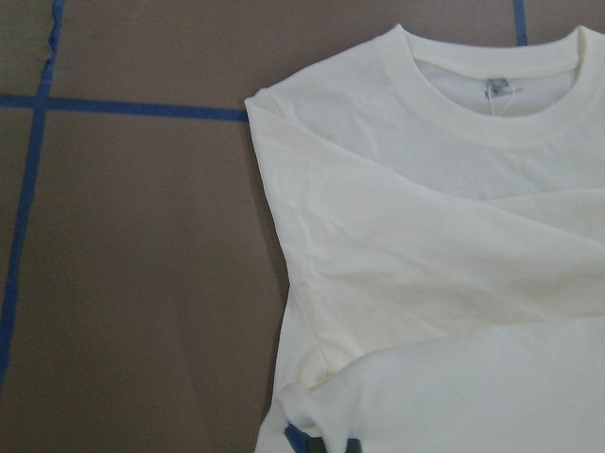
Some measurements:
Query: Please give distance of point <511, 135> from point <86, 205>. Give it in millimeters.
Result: Approximately 343 millimeters.
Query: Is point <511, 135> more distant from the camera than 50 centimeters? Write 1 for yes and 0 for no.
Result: 0
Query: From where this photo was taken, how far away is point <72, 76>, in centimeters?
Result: I'd say 35.2 centimeters.
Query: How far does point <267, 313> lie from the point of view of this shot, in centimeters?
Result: Around 32.5 centimeters.
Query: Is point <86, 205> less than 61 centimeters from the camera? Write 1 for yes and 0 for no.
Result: 1
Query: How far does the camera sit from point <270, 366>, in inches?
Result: Roughly 12.6 inches from the viewpoint.
